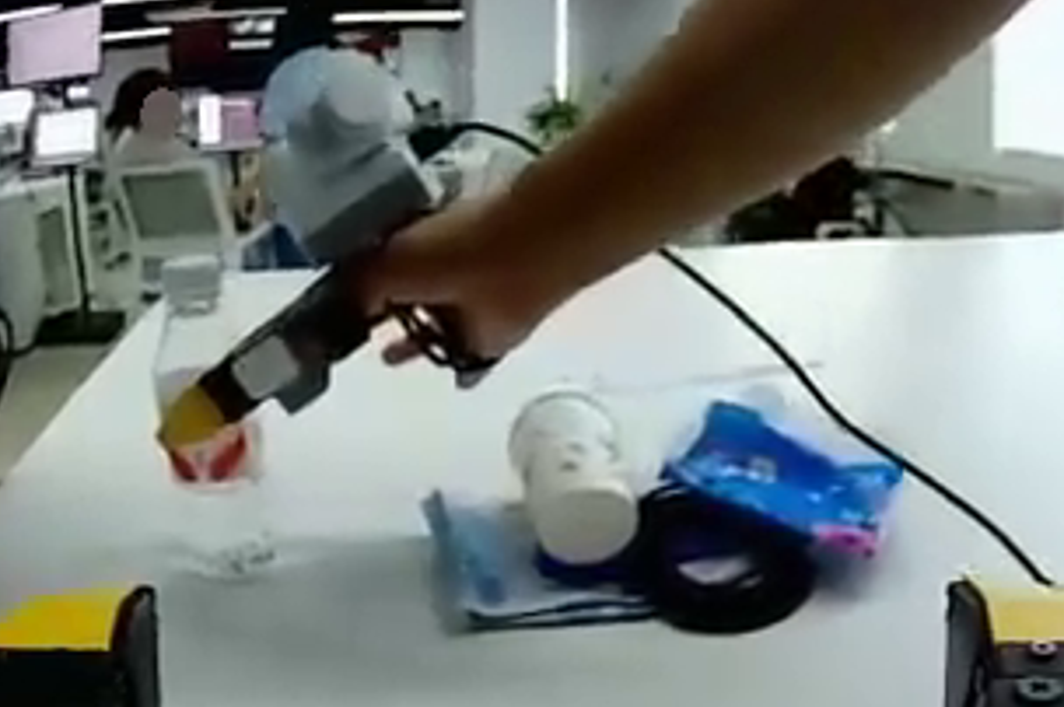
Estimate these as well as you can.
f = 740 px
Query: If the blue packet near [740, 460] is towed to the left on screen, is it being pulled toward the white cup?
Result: yes
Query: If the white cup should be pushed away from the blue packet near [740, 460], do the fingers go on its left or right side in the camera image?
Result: right
